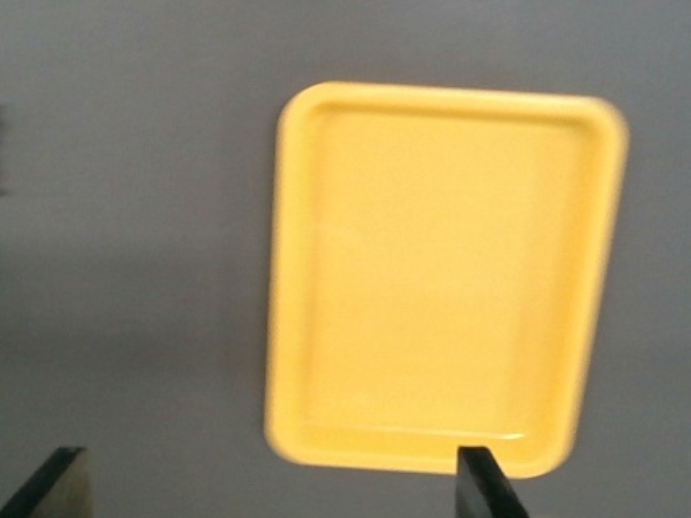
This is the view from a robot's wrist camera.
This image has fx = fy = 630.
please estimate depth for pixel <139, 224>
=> Around 0.53 m.
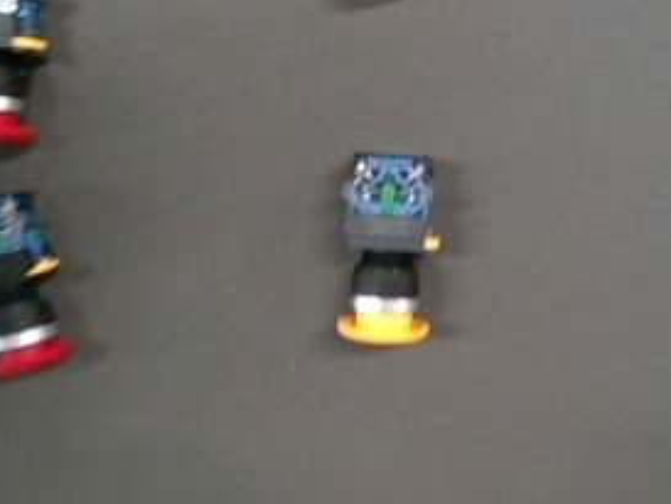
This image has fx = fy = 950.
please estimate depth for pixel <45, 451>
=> Around 0.45 m.
